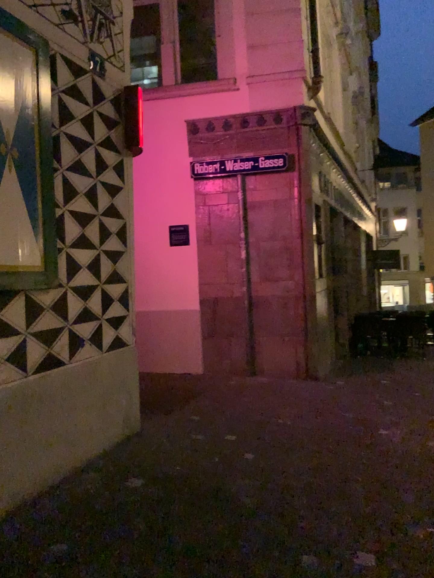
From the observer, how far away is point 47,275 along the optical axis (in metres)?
3.08

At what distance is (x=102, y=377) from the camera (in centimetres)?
366

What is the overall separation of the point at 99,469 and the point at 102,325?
104cm

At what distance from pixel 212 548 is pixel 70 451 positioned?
4.40ft

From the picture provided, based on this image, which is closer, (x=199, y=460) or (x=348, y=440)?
(x=199, y=460)

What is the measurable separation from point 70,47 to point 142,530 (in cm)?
313

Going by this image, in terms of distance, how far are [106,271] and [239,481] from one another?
72.0 inches

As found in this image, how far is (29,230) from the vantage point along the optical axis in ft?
9.37

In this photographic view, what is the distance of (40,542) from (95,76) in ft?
10.2

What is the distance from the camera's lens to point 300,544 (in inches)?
92.3

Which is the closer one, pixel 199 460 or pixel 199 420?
pixel 199 460

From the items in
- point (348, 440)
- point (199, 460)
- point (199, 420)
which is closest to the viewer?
point (199, 460)

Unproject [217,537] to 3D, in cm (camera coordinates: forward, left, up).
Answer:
(241, 0, -128)

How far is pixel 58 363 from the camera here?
10.4ft

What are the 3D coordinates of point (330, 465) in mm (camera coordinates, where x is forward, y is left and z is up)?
(3295, -783, -1254)

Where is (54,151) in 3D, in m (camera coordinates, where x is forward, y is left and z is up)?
(3.13, 1.06, 0.86)

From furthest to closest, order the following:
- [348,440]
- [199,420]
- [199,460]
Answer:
[199,420] → [348,440] → [199,460]

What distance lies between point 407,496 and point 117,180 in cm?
307

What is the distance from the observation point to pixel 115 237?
3904 millimetres

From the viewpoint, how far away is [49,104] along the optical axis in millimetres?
3084

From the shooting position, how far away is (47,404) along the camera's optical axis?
3.04m

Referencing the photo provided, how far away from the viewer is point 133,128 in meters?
4.14
